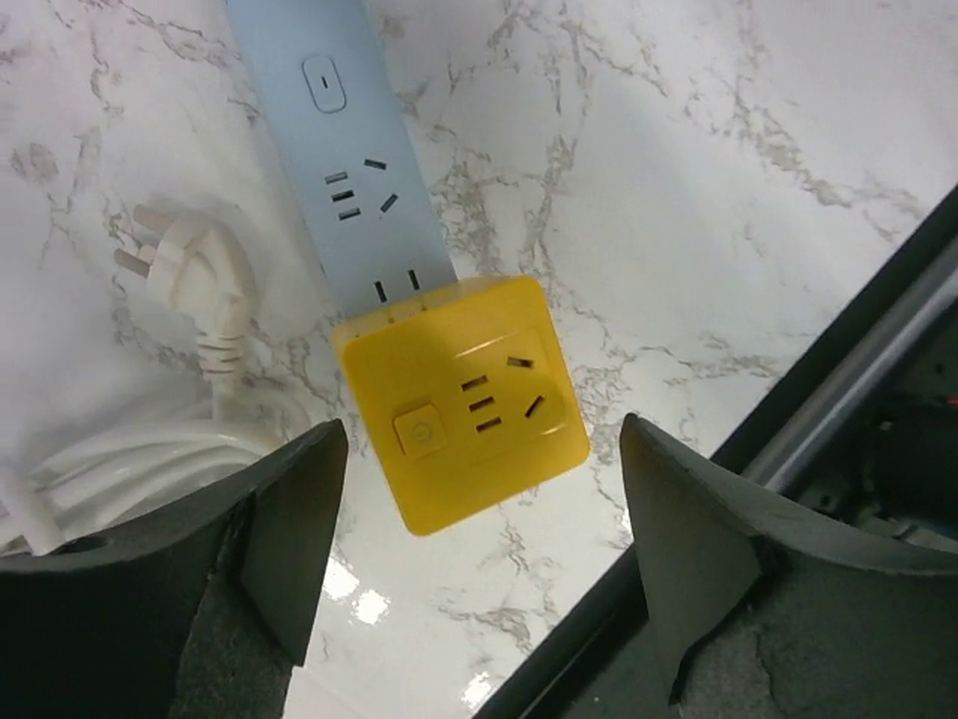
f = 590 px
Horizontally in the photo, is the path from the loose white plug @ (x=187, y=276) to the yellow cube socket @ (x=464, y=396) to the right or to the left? right
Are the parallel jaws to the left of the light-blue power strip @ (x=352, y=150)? no
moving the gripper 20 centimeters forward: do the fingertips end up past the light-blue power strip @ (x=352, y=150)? yes
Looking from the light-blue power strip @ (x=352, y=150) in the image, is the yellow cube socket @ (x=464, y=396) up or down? down
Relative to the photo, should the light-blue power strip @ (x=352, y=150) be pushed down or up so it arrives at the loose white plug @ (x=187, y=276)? down
